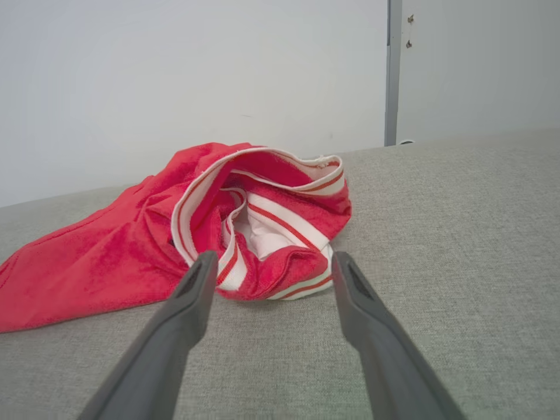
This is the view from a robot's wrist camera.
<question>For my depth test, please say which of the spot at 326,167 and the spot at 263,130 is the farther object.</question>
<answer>spot at 263,130</answer>
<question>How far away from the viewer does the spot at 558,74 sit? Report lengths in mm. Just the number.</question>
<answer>530</answer>
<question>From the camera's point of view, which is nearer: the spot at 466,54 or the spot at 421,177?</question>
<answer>spot at 421,177</answer>
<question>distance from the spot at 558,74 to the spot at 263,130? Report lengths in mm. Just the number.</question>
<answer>563</answer>
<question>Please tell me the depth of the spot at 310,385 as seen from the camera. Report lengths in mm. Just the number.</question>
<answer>151</answer>
